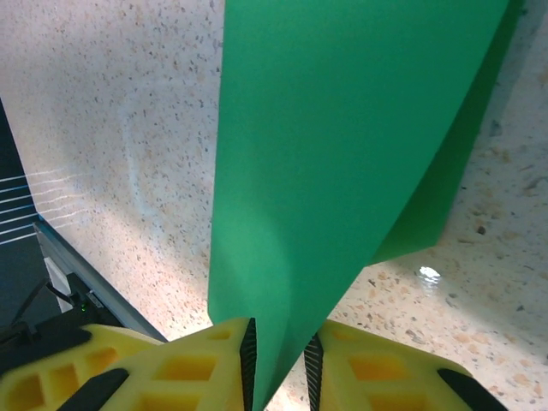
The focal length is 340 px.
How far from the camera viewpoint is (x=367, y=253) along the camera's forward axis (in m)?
0.094

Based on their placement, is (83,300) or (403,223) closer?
(403,223)

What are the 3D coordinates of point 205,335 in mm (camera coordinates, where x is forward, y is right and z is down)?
(77, -16, 29)

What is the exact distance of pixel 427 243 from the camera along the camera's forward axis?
0.315 feet

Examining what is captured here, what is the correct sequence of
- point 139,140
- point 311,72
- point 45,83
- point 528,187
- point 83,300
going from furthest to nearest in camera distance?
point 83,300 > point 45,83 > point 139,140 > point 311,72 > point 528,187

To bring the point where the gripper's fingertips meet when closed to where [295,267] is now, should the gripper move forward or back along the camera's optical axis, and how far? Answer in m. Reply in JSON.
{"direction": "forward", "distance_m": 0.027}

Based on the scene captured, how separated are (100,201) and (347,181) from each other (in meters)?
0.267

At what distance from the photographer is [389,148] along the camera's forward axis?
9.2 cm

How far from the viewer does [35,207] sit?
0.606m

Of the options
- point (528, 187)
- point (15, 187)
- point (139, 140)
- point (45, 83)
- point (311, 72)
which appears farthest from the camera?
point (15, 187)

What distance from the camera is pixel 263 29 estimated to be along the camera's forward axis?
115 mm

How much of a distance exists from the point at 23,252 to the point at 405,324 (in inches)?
28.29

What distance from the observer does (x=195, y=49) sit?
145 millimetres

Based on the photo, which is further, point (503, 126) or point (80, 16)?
point (80, 16)

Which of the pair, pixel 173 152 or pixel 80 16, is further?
pixel 80 16

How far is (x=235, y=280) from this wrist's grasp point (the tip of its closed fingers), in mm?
72

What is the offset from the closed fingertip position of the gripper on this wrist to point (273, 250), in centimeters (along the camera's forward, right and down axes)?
(4.0, -0.2, -1.8)

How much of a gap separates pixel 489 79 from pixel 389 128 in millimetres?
25

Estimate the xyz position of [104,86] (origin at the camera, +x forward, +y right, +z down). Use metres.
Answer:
(0.223, -0.114, -0.083)

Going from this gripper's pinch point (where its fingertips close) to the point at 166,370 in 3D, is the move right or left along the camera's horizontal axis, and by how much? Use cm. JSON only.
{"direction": "left", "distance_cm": 2.3}

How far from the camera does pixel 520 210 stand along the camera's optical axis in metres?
0.079

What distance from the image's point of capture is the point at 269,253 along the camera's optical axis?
135 mm

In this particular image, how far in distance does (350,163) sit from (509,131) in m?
0.040

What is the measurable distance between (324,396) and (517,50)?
82 millimetres

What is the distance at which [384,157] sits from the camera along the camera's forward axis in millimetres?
93

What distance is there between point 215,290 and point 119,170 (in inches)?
4.99

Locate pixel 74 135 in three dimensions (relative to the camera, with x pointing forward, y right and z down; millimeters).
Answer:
(300, -182, -66)
